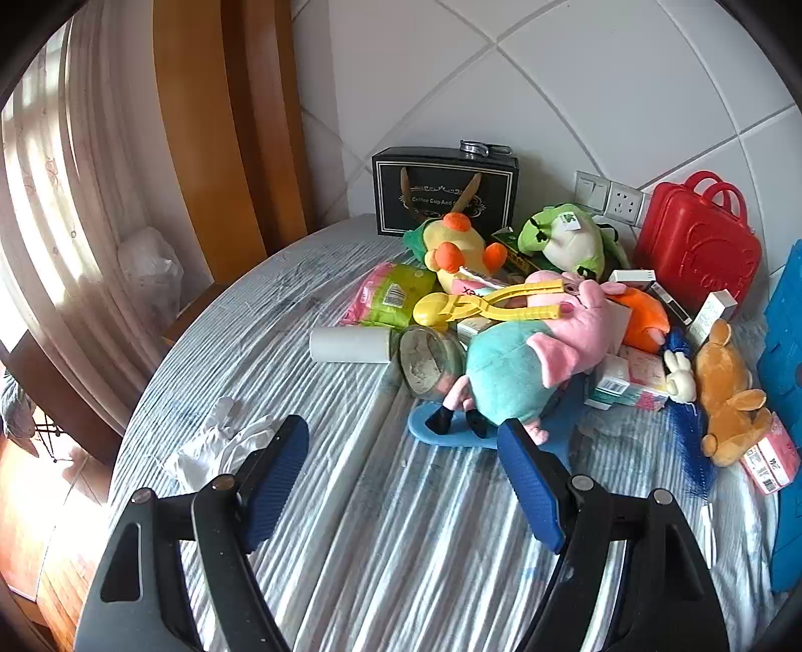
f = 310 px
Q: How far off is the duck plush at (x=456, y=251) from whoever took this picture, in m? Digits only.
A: 0.396
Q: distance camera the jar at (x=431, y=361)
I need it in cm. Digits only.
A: 34.1
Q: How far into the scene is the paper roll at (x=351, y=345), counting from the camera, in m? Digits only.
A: 0.364
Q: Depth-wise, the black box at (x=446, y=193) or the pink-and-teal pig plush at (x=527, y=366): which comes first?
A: pink-and-teal pig plush
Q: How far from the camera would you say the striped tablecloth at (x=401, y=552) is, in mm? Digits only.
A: 227
